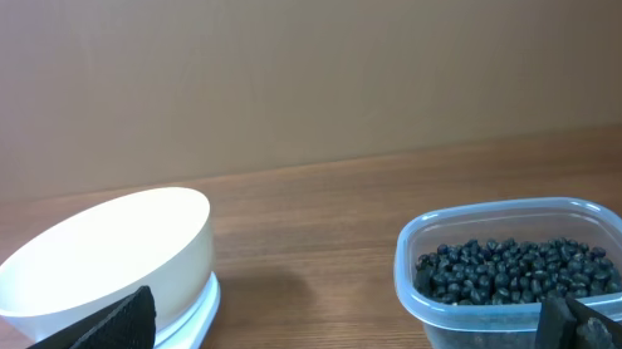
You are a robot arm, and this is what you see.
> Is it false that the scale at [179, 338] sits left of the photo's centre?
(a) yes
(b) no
(b)
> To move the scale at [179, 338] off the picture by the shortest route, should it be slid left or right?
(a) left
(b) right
(a)
